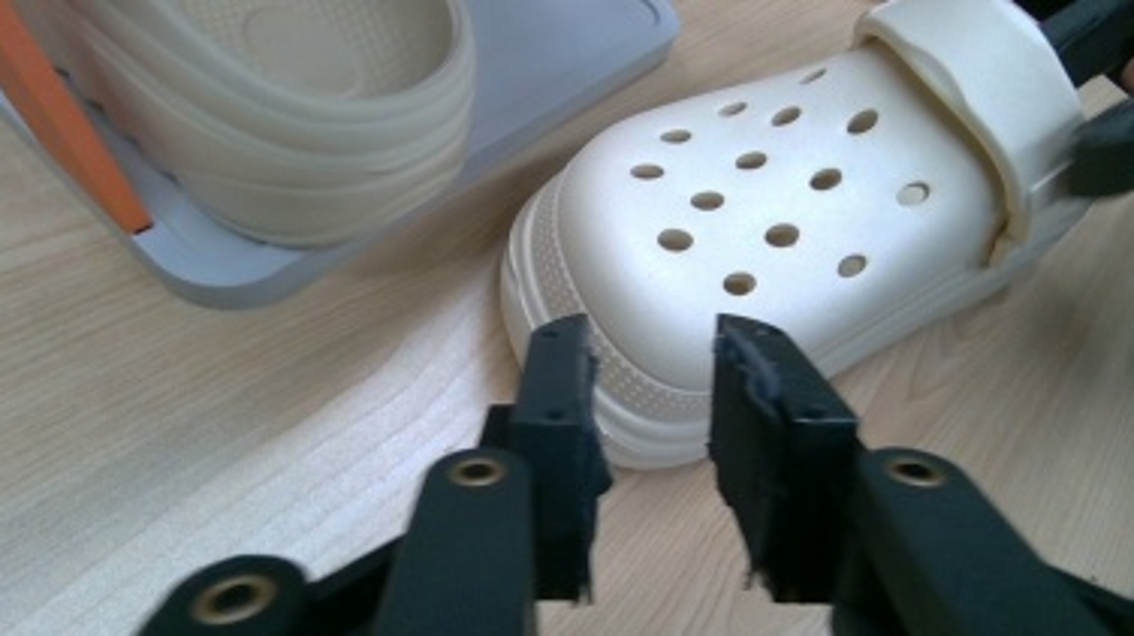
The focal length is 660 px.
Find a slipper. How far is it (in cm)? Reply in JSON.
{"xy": [833, 197], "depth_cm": 17.5}
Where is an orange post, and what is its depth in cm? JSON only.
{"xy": [49, 94], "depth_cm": 15.3}
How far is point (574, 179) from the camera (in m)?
0.173
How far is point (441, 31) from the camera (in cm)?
18.0
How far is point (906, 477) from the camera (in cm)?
7.2
